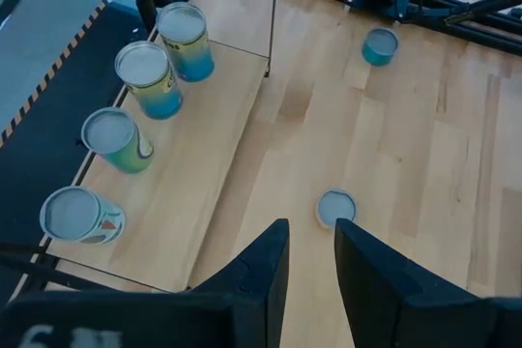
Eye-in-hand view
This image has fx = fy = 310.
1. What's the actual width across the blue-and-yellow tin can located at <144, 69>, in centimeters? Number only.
6.4
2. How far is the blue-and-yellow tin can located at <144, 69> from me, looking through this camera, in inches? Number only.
16.2
